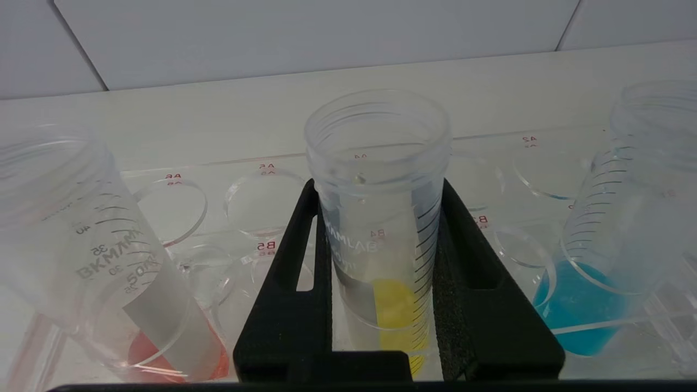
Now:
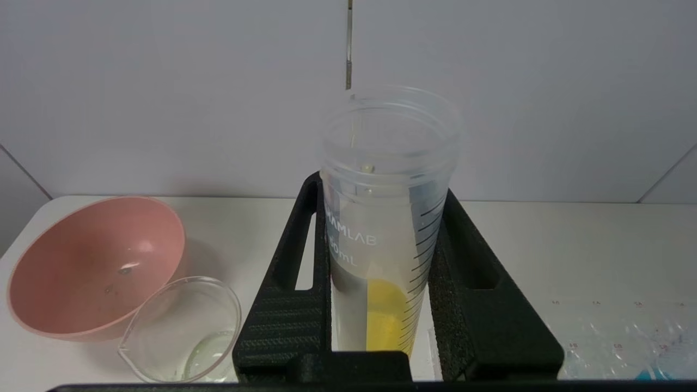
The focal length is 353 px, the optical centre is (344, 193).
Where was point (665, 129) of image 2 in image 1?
out of view
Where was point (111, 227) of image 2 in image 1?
out of view
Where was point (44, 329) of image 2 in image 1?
out of view
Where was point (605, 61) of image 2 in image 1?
out of view
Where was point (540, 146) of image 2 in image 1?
out of view
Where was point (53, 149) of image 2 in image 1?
out of view
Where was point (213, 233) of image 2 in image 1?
out of view
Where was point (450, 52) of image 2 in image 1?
out of view
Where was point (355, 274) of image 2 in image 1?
moved
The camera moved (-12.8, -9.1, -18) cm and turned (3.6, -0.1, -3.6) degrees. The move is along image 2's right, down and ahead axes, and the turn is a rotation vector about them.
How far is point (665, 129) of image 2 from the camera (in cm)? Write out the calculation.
Match in image 1: out of view, so can't triangulate
Estimated depth ~ 38.2 cm
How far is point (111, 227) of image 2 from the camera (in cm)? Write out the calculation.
Match in image 1: out of view, so can't triangulate
Estimated depth ~ 38.4 cm
